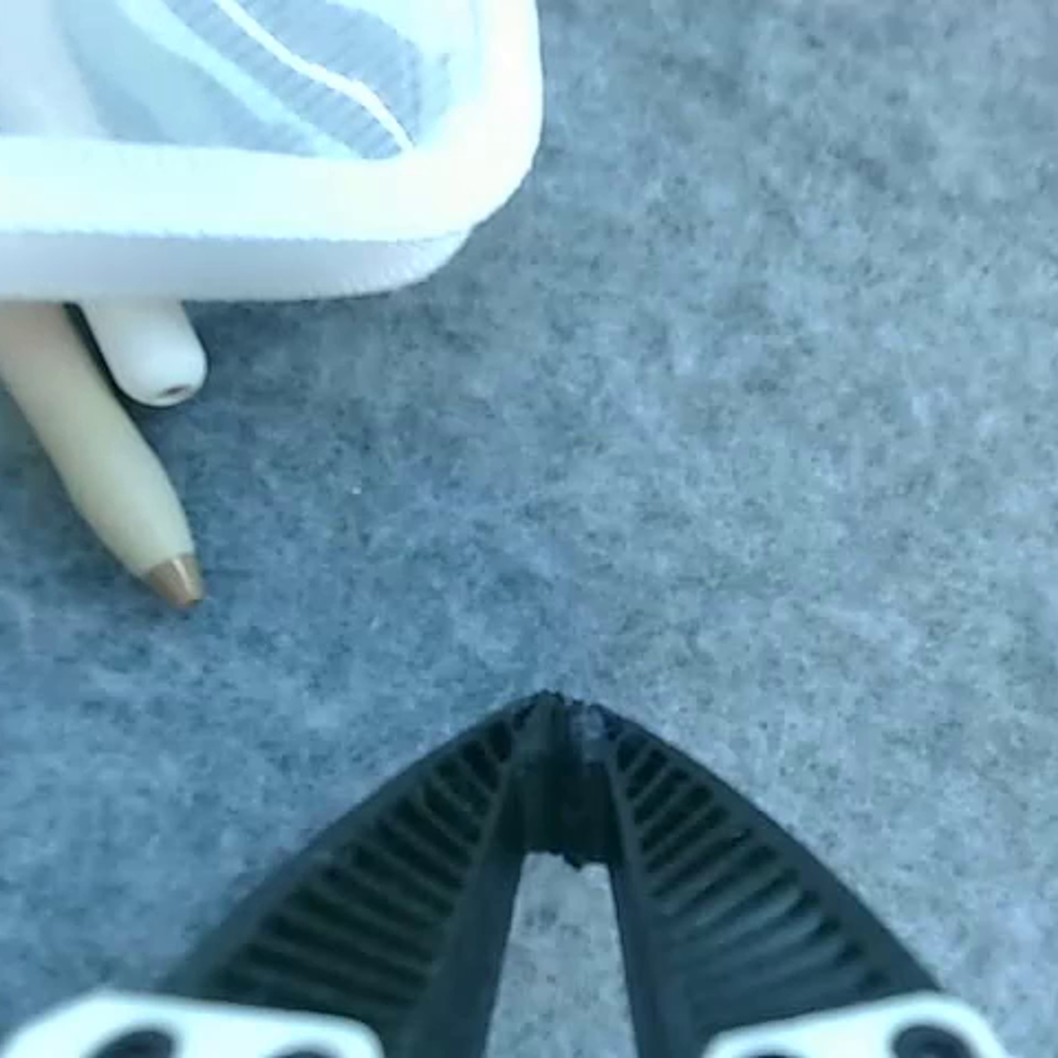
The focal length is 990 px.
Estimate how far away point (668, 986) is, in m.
0.08
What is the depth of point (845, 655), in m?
0.14
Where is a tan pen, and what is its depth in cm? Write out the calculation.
Position in the image: (91, 452)
Endpoints: (56, 467), (130, 423)
Size in the image = √((130 − 56)² + (467 − 423)²) = 86 px
True size ≈ 1.0 cm
Depth = focal length × true size ÷ size in the image = 990 × 1.0 ÷ 86 = 11.5 cm
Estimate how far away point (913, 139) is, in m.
0.15
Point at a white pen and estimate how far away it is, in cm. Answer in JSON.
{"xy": [142, 351], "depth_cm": 12.5}
